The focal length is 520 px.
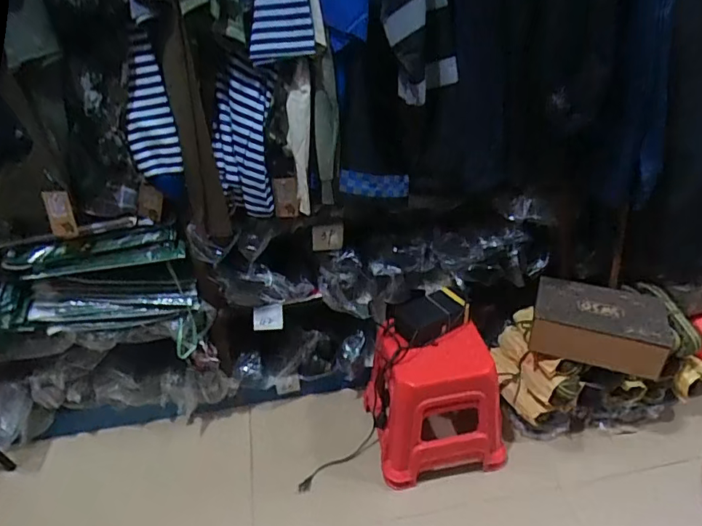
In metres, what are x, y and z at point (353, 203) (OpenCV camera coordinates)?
(0.005, -0.145, 1.267)

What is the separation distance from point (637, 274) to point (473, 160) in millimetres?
570

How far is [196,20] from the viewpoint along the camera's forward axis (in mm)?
988

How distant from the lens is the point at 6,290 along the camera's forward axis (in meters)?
1.272

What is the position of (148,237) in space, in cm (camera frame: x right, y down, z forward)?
(-48.3, -6.0, 124.9)

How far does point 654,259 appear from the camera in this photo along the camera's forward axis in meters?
1.415

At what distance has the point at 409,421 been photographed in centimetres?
131.3

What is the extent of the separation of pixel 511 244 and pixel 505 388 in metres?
0.422

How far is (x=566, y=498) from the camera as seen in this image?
4.539ft

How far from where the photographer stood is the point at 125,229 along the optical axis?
1232 mm

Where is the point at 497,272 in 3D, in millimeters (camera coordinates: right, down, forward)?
(413, 28, 1475)

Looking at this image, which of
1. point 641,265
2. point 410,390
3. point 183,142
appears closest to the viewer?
point 183,142

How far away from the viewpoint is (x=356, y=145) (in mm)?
1210

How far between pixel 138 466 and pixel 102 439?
0.504 feet

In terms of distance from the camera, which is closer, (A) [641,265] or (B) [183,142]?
(B) [183,142]

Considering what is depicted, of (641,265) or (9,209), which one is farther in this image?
(641,265)

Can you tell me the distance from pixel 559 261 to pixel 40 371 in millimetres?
1464

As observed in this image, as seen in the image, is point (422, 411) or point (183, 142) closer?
point (183, 142)

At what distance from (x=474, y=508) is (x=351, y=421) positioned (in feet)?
1.500

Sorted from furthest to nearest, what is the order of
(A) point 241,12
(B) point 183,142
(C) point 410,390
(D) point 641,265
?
(D) point 641,265 > (C) point 410,390 > (B) point 183,142 > (A) point 241,12

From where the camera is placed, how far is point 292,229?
1294 mm

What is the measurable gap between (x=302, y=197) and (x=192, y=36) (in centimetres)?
40.7

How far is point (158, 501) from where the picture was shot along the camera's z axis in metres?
1.468
